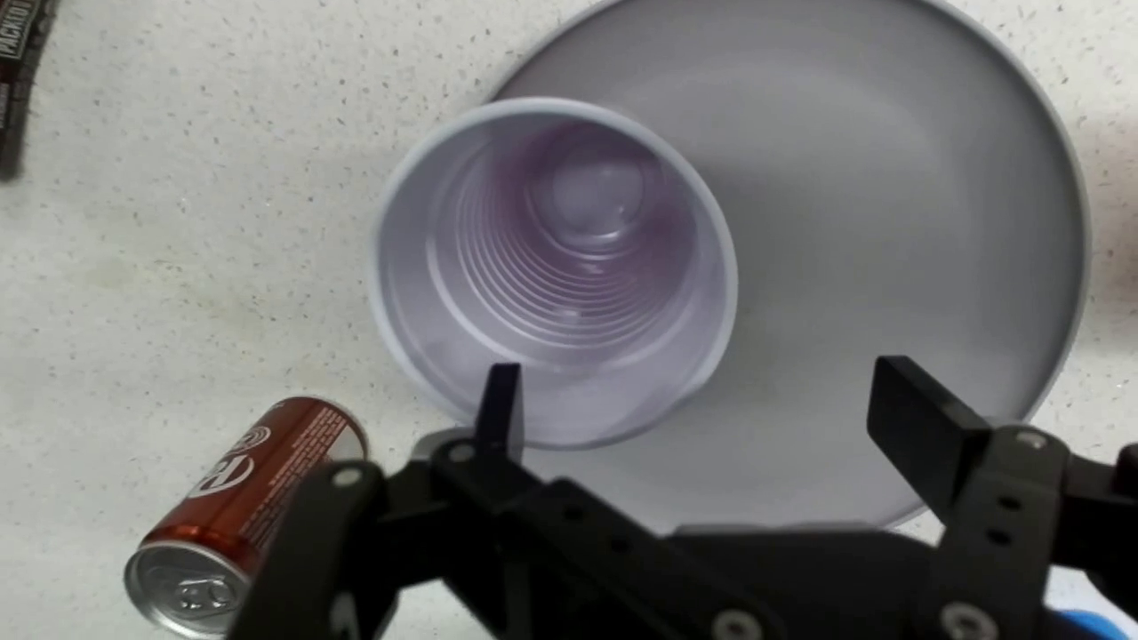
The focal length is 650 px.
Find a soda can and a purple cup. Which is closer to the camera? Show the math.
Soda can: pixel (191, 565), depth ~ 24.3 cm
Purple cup: pixel (551, 263), depth ~ 26.8 cm
Compare the depths: 24.3 < 26.8
Answer: soda can
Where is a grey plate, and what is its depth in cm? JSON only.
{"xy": [863, 127], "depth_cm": 24.7}
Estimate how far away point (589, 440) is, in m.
0.179
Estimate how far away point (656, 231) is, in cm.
27.2
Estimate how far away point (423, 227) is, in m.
0.185
